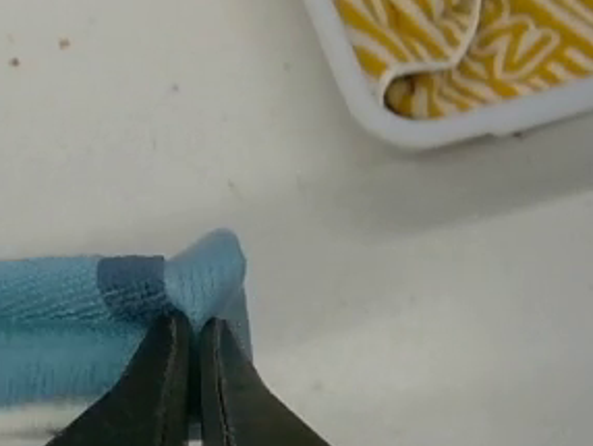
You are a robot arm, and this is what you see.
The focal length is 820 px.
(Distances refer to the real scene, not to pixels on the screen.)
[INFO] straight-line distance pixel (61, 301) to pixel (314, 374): 13 in
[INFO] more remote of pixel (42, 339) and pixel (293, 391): pixel (293, 391)
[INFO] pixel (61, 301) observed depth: 6 in
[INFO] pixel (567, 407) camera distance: 18 in
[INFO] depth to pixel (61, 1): 22 in
